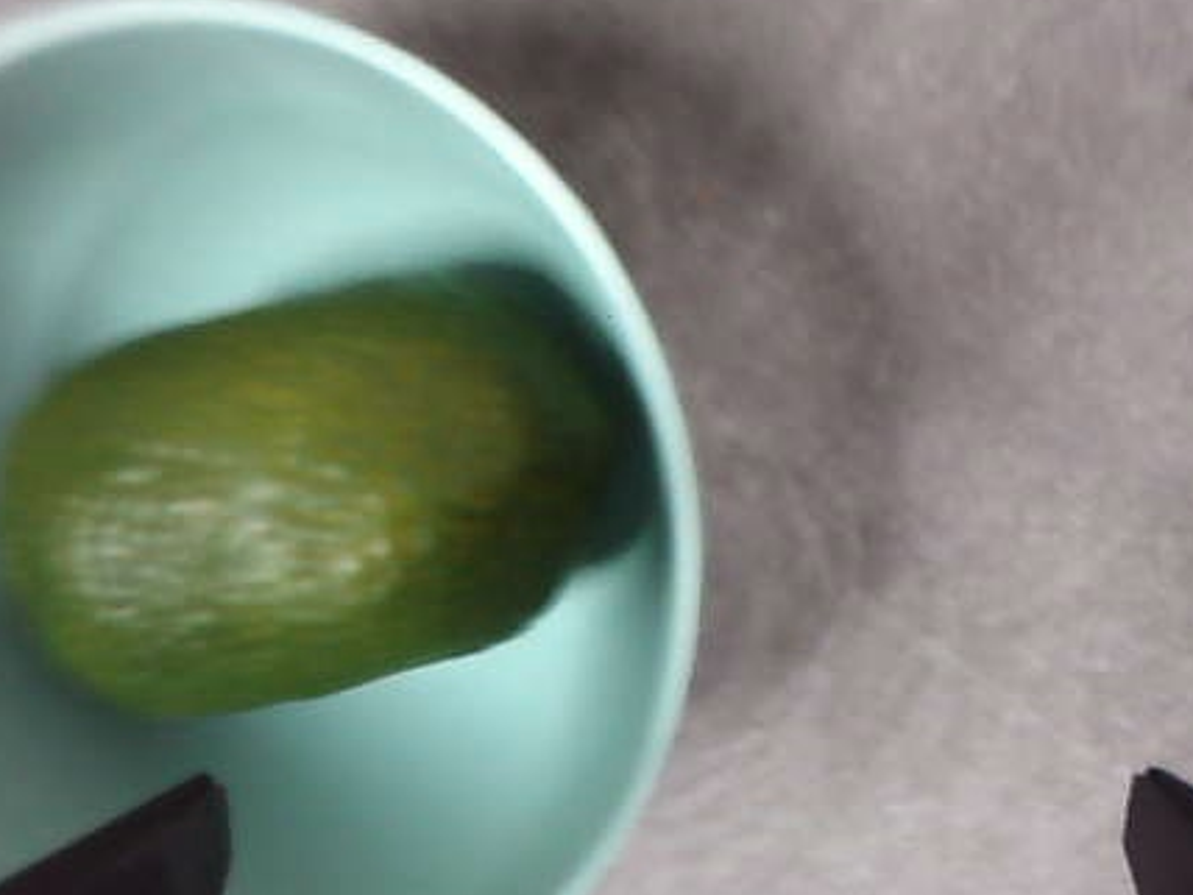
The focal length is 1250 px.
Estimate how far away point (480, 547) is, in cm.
14.7
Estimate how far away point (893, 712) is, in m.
0.182
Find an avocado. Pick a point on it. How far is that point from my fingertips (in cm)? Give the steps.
Where the fingertips would meet: at (684, 813), depth ≈ 12.3 cm
Avocado: at (305, 531), depth ≈ 14.0 cm
Ahead = object depth - fingertip depth = 14.0 - 12.3 = 1.7 cm
Right of the fingertips ≈ -4.2 cm
Down from the fingertips ≈ -2.7 cm
Straight-line distance = √(ahead² + right² + down²) = √(1.7² + (-4.2)² + (-2.7)²) = 5.3 cm
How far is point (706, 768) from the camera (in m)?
0.188
